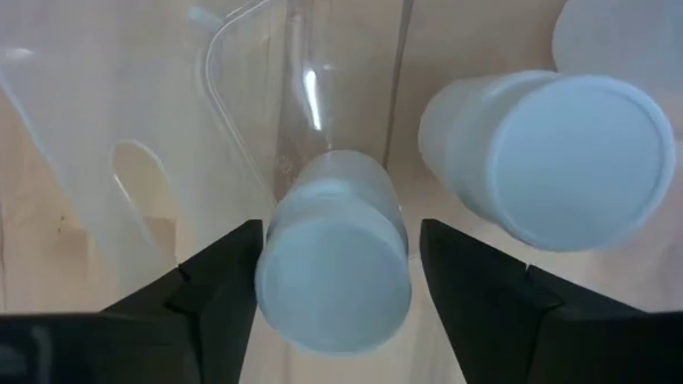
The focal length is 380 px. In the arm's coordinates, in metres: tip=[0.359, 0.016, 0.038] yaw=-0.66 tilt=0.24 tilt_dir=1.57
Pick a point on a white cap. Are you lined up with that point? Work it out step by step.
White cap: at (580, 166)
Going straight down, the gripper lands at: (351, 240)
Gap right in the image ≈ 0.046 m
Gap up in the image ≈ 0.027 m
Image right, in the arm's axes = (cos(yaw), sin(yaw)) = (cos(-0.66), sin(-0.66)) = (0.790, -0.613)
Image up, in the arm's axes = (-sin(yaw), cos(yaw)) = (0.613, 0.790)
Move = gap right * image right + gap up * image up = 0.046 * (0.790, -0.613) + 0.027 * (0.613, 0.790) = (0.053, -0.007) m
Target = tip + move = (0.359, 0.016) + (0.053, -0.007) = (0.412, 0.009) m
Distance to move = sqrt(0.053^2 + (-0.007)^2) = 0.053 m
Lined up (within 0.02 m)? 0.053 >= 0.02, so no
